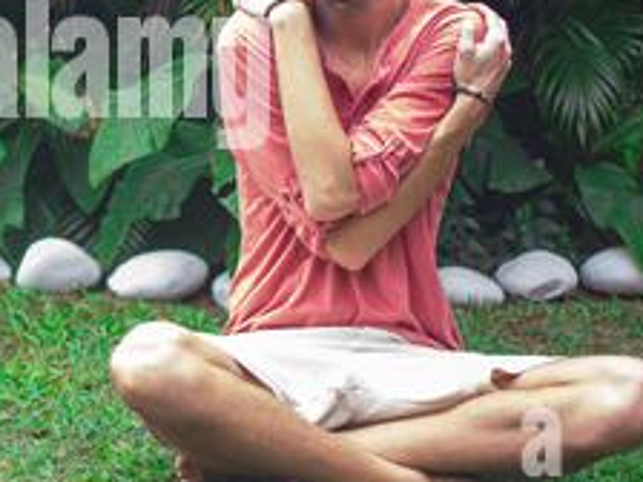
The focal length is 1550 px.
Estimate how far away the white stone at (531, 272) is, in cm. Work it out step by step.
Endpoints: (494, 275), (577, 275)
True size ≈ 27.4 cm
Apparent size = 577 − 494 = 83 px
Distance from the camera = focal length × true size ÷ apparent size = 1550 × 27.4 ÷ 83 = 511.7 cm
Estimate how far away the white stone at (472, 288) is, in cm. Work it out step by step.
Endpoints: (443, 288), (502, 289)
True size ≈ 19.1 cm
Apparent size = √((502 − 443)² + (289 − 288)²) = 59 px
Distance from the camera = focal length × true size ÷ apparent size = 1550 × 19.1 ÷ 59 = 501.8 cm
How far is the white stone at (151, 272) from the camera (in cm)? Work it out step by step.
Endpoints: (108, 276), (210, 276)
True size ≈ 33.2 cm
Apparent size = 210 − 108 = 102 px
Distance from the camera = focal length × true size ÷ apparent size = 1550 × 33.2 ÷ 102 = 504.5 cm
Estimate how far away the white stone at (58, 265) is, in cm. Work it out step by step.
Endpoints: (18, 265), (101, 271)
True size ≈ 27.9 cm
Apparent size = √((101 − 18)² + (271 − 265)²) = 83 px
Distance from the camera = focal length × true size ÷ apparent size = 1550 × 27.9 ÷ 83 = 521.0 cm
